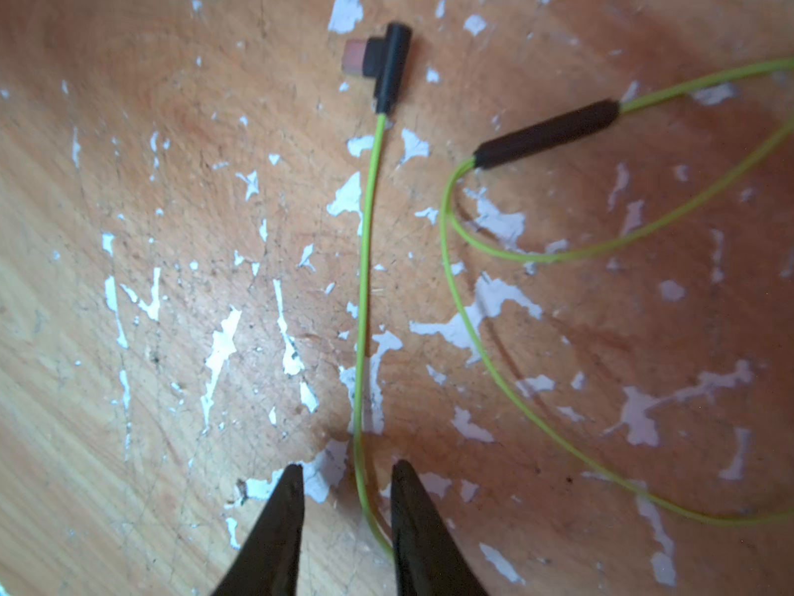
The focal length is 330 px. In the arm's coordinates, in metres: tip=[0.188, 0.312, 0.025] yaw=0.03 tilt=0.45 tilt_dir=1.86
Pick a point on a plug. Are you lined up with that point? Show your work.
Plug: at (374, 58)
Where the gripper would land: (355, 463)
Offset right in the image ≈ 0.005 m
Offset up in the image ≈ 0.111 m
Image right, in the arm's axes = (cos(yaw), sin(yaw)) = (cos(0.03), sin(0.03)) = (1.000, 0.030)
Image up, in the arm's axes = (-sin(yaw), cos(yaw)) = (-0.030, 1.000)
Move = offset right × image right + offset up × image up = 0.005 × (1.000, 0.030) + 0.111 × (-0.030, 1.000) = (0.002, 0.111) m
New position = tip + move = (0.188, 0.312) + (0.002, 0.111) = (0.190, 0.423) m
Length of the move = √(0.002² + 0.111²) = 0.111 m
Lined up (within 0.02 m)? 0.111 ≥ 0.02, so no
